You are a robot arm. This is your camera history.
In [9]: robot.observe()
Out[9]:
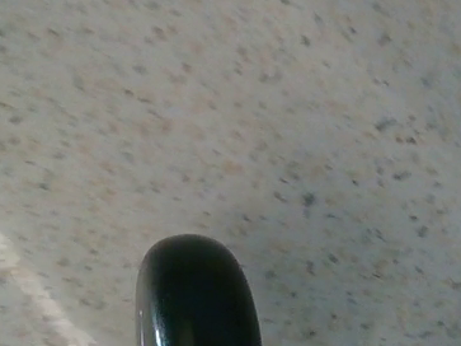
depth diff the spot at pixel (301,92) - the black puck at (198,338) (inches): 2.9
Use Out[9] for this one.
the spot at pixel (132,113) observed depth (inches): 6.3
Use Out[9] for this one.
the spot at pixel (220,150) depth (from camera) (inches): 6.2
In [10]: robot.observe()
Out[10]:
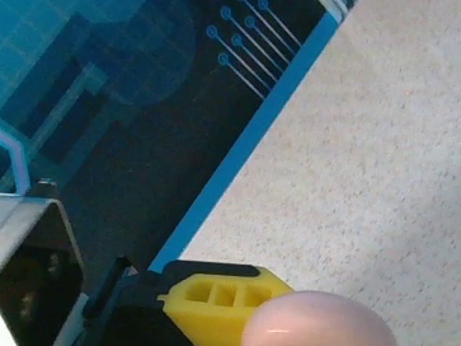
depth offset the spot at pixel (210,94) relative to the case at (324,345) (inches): 25.1
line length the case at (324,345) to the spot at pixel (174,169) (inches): 25.0
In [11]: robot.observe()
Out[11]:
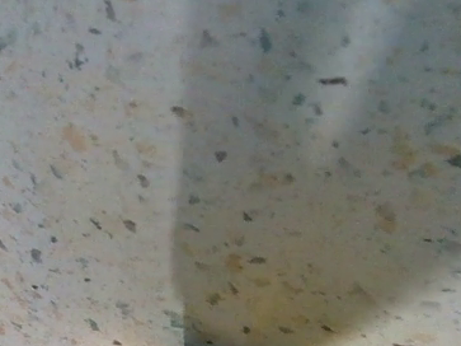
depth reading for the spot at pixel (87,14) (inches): 2.6
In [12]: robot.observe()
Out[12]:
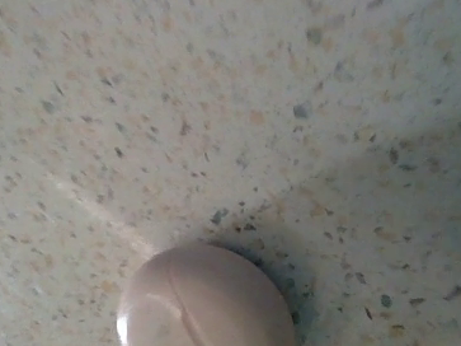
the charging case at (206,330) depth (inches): 4.7
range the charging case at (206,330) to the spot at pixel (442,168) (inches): 2.6
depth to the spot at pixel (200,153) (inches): 5.2
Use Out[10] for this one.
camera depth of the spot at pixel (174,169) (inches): 30.0
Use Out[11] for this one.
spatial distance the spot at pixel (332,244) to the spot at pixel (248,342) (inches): 1.1
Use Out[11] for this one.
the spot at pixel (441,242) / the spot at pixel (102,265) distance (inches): 2.2
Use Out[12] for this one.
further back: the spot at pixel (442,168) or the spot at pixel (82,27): spot at pixel (82,27)
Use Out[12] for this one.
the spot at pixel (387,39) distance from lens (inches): 4.3
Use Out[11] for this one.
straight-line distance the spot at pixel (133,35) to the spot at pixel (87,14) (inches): 0.3
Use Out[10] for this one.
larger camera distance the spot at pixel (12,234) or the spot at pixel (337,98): spot at pixel (337,98)
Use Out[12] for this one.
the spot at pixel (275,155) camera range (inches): 4.9
